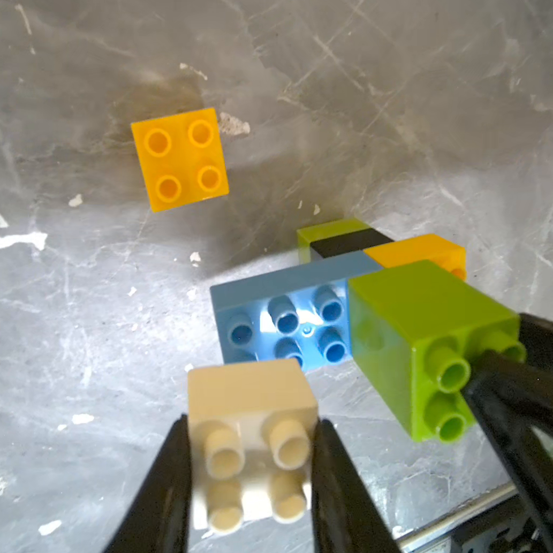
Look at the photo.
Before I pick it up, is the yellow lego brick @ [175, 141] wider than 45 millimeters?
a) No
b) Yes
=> a
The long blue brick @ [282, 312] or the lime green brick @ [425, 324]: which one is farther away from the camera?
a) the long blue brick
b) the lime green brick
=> a
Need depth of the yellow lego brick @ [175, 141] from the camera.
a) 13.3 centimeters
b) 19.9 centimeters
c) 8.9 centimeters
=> a
